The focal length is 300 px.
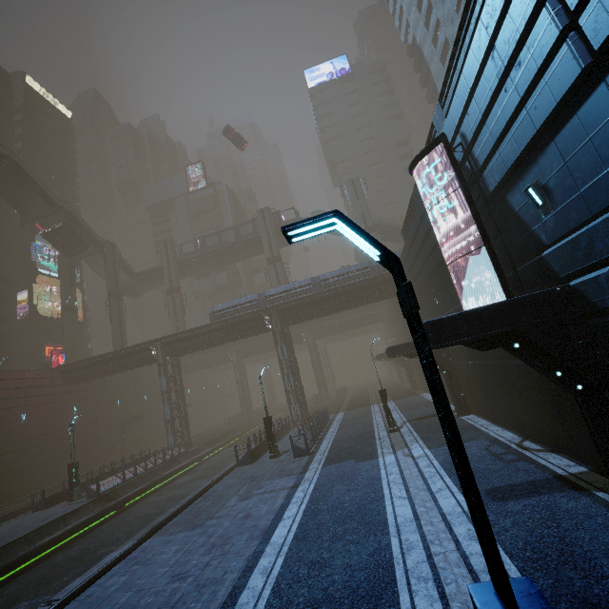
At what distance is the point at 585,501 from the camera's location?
23.5 feet

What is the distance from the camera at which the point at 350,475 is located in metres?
12.8

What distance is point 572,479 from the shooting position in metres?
8.28

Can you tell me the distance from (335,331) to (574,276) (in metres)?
43.6

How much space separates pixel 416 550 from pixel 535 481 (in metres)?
4.35

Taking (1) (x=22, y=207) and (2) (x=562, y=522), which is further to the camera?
(1) (x=22, y=207)

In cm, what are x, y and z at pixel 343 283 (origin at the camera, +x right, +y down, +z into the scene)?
(397, -215, 3059)

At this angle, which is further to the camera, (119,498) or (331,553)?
(119,498)

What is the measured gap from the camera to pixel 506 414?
43.9ft

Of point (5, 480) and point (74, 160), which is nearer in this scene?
point (5, 480)

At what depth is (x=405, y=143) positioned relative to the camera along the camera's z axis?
2375 inches

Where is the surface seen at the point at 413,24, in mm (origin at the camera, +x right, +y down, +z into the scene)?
(15252, -39228, 42625)

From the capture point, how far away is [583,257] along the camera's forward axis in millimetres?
6582

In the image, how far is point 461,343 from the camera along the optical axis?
754 cm

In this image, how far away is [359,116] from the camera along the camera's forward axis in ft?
208

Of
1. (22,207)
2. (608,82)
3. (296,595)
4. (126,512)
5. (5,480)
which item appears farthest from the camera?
(22,207)

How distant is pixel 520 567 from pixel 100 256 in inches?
2106

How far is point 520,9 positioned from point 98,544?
2494 cm

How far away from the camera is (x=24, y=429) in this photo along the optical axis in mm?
30688

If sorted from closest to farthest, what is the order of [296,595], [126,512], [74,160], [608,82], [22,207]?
[608,82] → [296,595] → [126,512] → [22,207] → [74,160]

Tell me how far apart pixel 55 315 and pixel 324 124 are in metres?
61.0

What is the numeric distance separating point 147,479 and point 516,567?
88.0 ft

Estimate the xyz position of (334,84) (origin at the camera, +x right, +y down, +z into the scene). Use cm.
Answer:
(644, -4734, 6544)
